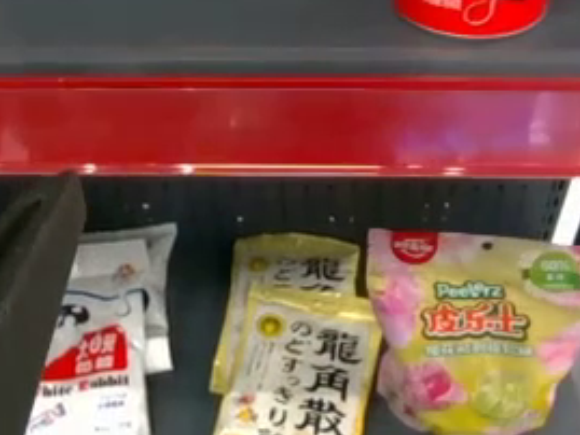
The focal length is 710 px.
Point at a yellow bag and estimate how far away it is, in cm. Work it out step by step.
Pixel: (292, 410)
Endpoints: (235, 374), (367, 399)
Apparent size = sqrt((367 - 235)**2 + (399 - 374)**2) = 134 px
True size ~ 11.9 cm
Distance = focal length * true size / apparent size = 710 * 11.9 / 134 = 63.1 cm
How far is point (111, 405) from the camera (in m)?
0.618
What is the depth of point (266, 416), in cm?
61.1
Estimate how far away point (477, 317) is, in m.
0.547
